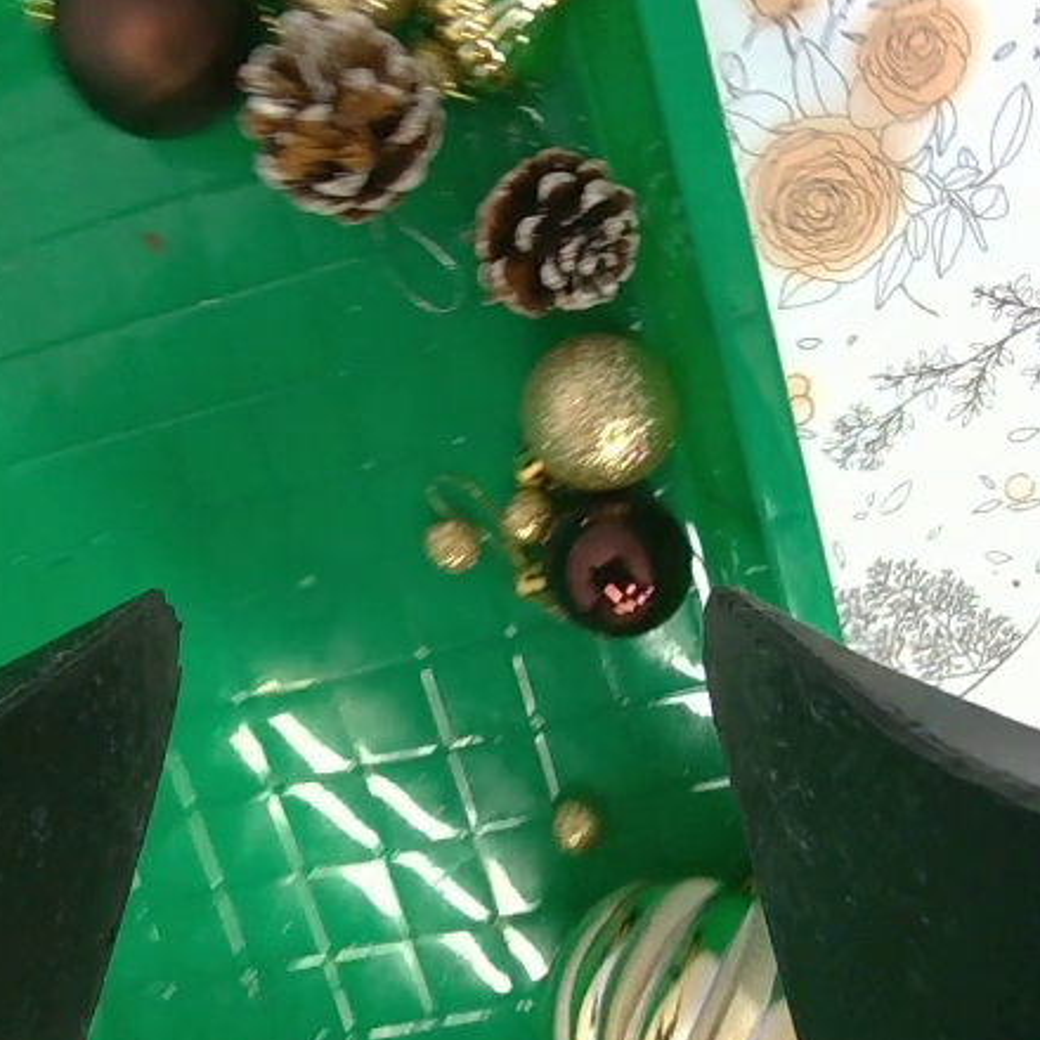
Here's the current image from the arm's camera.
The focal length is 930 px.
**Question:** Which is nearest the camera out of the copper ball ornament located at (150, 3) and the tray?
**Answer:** The copper ball ornament

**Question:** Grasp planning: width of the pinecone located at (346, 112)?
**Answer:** Approximately 47 mm

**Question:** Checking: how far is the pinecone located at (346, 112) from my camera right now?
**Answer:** Approximately 204 mm

